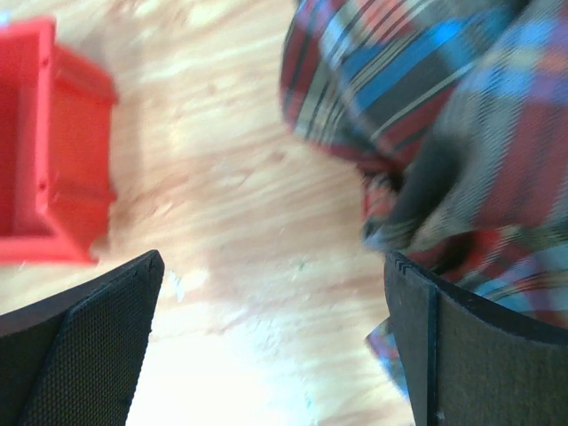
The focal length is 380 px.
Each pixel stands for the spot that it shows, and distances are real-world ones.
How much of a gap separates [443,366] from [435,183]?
2.52 inches

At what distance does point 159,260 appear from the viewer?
0.478ft

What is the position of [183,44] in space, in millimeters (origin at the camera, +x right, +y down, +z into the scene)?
(-88, -147, 333)

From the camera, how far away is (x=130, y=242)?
0.331m

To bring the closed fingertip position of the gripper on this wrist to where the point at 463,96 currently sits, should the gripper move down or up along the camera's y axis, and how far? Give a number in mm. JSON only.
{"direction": "up", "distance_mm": 54}

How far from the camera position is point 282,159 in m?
0.304

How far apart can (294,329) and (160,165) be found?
177 mm

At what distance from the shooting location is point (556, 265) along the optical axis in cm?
11.0

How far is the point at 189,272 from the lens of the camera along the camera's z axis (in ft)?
1.036

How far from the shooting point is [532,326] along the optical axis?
0.076 meters

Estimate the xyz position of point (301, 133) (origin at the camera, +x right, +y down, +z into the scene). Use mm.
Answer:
(10, -47, 226)

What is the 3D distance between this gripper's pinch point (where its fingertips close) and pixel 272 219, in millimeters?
153

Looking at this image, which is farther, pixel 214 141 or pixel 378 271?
pixel 214 141

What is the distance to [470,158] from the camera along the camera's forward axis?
11.5cm

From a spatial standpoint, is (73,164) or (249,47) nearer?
(73,164)

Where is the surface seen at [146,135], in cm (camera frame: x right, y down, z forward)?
(-12.0, -6.8, 33.5)

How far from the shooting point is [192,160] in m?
0.323

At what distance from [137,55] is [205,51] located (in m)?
0.067

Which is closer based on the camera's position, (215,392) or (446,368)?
(446,368)

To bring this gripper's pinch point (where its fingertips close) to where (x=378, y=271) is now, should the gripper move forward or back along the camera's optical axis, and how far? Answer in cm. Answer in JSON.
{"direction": "forward", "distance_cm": 13.1}

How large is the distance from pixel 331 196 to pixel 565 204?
0.197 m

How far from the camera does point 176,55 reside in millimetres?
335

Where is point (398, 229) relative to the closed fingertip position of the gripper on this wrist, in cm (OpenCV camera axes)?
(4.9, -1.2, 0.2)

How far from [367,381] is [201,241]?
16.7cm

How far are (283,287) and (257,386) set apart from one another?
7.9 cm

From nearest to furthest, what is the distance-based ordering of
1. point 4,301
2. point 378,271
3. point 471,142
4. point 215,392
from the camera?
point 471,142, point 378,271, point 215,392, point 4,301

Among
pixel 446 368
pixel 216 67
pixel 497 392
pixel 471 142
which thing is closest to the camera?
pixel 497 392
